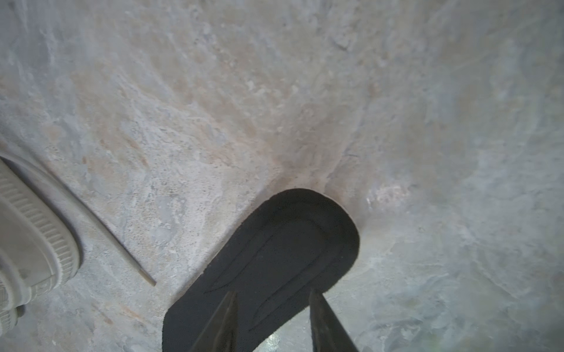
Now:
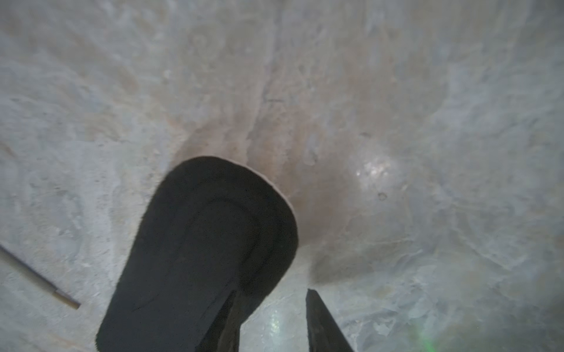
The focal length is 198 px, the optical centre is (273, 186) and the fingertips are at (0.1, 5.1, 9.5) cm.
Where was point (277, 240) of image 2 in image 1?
[340, 252]
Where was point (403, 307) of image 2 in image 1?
[427, 318]
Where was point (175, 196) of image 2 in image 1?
[270, 211]
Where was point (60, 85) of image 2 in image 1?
[199, 125]
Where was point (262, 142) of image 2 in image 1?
[338, 181]
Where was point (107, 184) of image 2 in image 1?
[212, 194]
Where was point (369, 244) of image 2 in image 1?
[407, 264]
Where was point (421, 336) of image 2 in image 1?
[440, 344]
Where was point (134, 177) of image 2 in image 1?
[234, 192]
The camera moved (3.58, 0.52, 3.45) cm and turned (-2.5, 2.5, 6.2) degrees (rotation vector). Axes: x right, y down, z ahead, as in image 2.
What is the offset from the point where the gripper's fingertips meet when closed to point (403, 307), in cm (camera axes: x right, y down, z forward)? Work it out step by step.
Match in image 1: (427, 318)
Lens distortion: small, but non-square pixels can throw off triangulation
Estimated depth ≈ 9.9 cm
Right of the camera ≈ 6.5 cm
Down from the camera ≈ 5.6 cm
Offset = (right, down, depth) − fingertips = (6.5, 5.6, 9.9) − (0.1, 5.1, 9.5) = (6.4, 0.5, 0.4) cm
Would closing now pinch that exact spot? no
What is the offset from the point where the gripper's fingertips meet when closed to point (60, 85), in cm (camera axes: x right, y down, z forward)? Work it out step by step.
Match in image 1: (199, 125)
Lens distortion: small
With the camera's turn undone = (199, 125) rotated by (2.5, -2.5, -6.2) degrees = (181, 123)
Parallax in x = 181 − 60 = 121 px
Pixels from centre = 181 − 273 = -92 px
Depth = (focal length × move right − pixels from centre × move ahead) ÷ parallax = (198 × 3.58 − (-92) × 3.45) ÷ 121 = (708.84 − (-317.4)) ÷ 121 = 1026.24 ÷ 121 = 8.5 cm
Right of the camera ≈ -9.1 cm
Down from the camera ≈ -4.1 cm
Offset = (right, down, depth) − fingertips = (-9.1, -4.1, 8.5) − (0.1, 5.1, 9.5) = (-9.2, -9.2, -1.0) cm
Would closing now pinch that exact spot? no
